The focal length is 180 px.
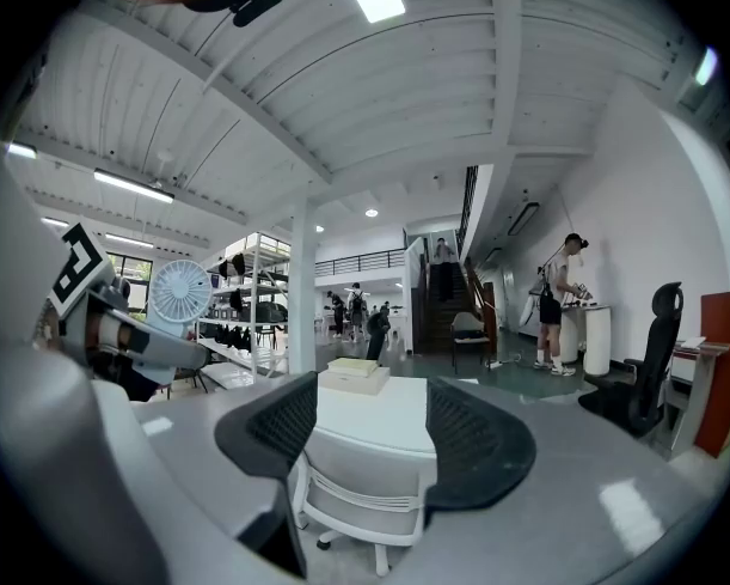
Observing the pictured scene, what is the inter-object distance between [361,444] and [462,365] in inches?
97.41

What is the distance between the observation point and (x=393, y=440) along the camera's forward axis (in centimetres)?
41.0

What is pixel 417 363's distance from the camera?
8.823ft

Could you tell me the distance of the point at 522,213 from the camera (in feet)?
6.704

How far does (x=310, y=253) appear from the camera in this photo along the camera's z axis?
6.966 feet

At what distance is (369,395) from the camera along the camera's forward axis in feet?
2.339

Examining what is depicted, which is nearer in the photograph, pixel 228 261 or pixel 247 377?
pixel 228 261

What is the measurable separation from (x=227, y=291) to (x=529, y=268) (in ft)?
17.233

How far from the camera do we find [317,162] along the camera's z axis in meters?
1.737

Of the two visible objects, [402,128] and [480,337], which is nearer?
[402,128]

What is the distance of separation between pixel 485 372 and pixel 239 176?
13.241 feet

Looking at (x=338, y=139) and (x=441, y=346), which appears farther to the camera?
(x=441, y=346)

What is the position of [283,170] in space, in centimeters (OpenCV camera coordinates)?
(-101.1, -148.9, 184.8)

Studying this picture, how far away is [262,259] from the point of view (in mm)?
2151

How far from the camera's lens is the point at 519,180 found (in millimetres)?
1738

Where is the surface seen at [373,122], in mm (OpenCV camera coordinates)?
(64, -1572, 1281)

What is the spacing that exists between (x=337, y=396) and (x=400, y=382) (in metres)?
0.330
